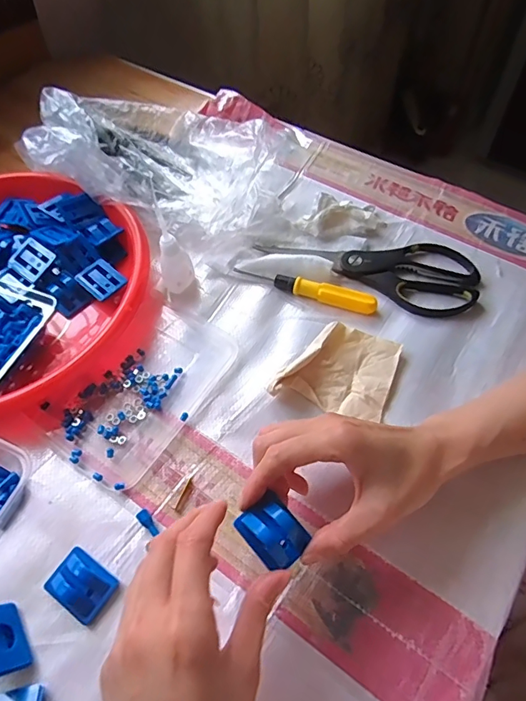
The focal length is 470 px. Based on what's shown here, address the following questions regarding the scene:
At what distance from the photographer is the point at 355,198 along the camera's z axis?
0.539 m

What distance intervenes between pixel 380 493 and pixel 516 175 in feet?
6.065

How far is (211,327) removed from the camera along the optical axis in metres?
0.451

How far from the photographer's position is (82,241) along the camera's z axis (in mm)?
484

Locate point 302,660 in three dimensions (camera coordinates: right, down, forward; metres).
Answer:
(0.026, 0.206, 0.311)

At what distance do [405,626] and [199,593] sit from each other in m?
0.165

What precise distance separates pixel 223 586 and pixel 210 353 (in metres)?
0.195

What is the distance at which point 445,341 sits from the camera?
43.4 cm

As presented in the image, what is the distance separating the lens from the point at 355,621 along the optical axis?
31.7 cm

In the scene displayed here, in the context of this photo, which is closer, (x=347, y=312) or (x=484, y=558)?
(x=484, y=558)

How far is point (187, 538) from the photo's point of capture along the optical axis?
25.1 cm

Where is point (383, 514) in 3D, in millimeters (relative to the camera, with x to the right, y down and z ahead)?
(76, 103, 295)

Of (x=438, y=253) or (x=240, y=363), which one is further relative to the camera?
(x=438, y=253)

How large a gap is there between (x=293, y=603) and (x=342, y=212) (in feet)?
1.229

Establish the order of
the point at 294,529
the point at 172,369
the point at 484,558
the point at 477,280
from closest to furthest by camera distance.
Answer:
the point at 294,529 < the point at 484,558 < the point at 172,369 < the point at 477,280

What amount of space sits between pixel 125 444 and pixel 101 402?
0.047 m

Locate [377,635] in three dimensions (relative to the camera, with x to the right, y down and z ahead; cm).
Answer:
(7.6, 19.0, 31.2)

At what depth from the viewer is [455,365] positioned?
16.67 inches

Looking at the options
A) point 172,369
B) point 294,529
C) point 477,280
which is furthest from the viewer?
point 477,280

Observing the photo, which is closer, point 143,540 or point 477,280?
point 143,540

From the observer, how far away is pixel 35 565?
0.346 m

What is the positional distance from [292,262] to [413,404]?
18.0cm

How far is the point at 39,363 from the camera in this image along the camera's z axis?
0.453 metres
